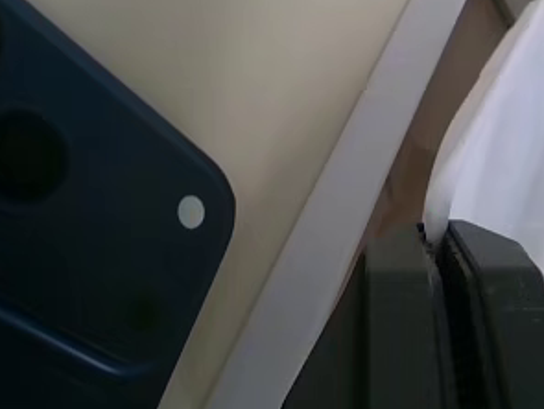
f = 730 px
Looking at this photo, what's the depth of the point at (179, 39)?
About 129mm from the camera.
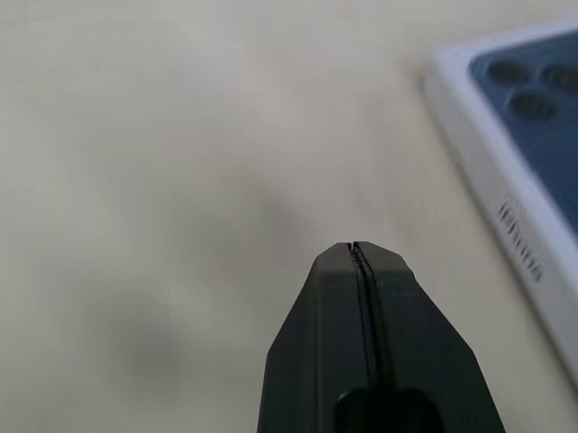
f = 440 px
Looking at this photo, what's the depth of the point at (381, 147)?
About 154mm from the camera.
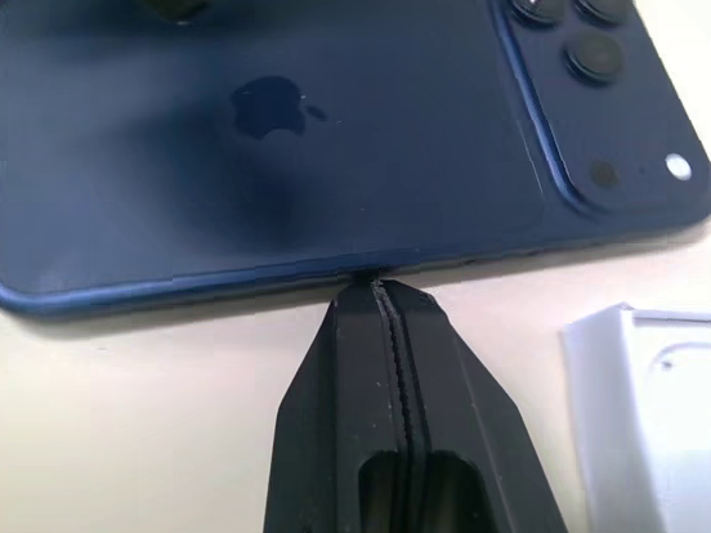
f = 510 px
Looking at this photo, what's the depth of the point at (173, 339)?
About 91mm from the camera.
